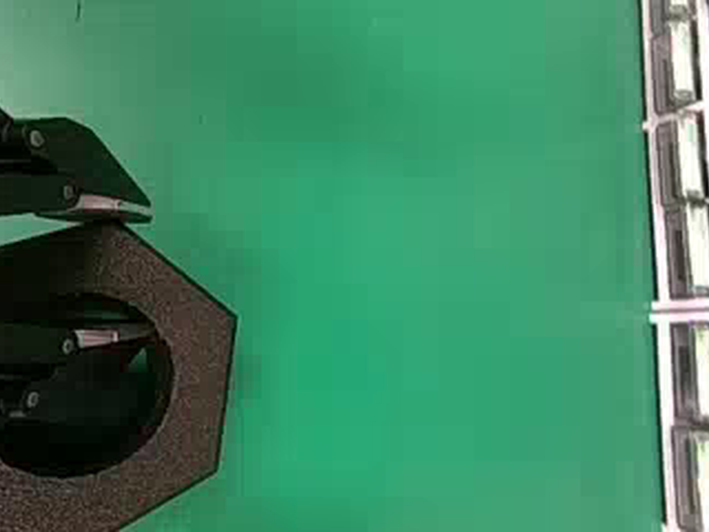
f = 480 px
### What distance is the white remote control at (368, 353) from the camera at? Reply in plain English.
There isn't a white remote control in this view.

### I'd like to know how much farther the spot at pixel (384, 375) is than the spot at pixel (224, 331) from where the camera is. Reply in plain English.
Depth-wise, the spot at pixel (384, 375) exceeds the spot at pixel (224, 331) by 10.1 cm.

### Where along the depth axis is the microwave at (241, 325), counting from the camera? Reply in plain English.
I don't see a microwave.

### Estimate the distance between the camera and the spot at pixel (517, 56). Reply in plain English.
Seen from the camera, the spot at pixel (517, 56) lies at a depth of 36.4 cm.

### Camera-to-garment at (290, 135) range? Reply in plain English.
The camera can't see the garment from here.

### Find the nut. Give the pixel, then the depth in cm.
(191, 389), 16.4 cm

